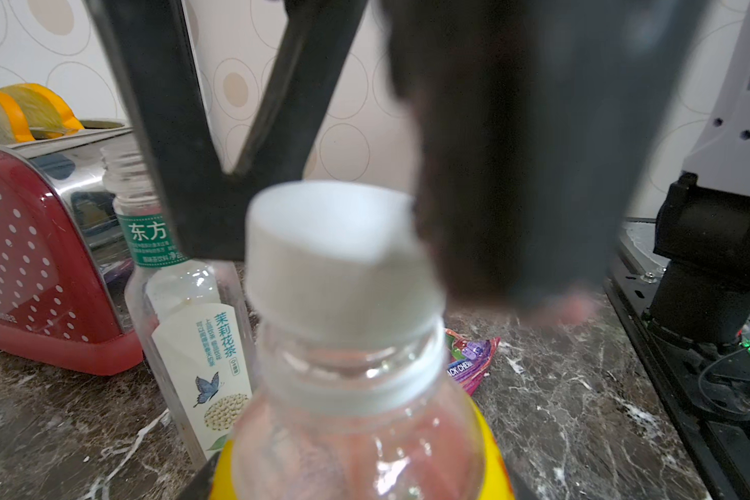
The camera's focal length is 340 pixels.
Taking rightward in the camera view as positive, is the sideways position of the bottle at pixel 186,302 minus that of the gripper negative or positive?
negative
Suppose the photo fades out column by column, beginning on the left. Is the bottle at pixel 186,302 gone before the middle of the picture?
yes
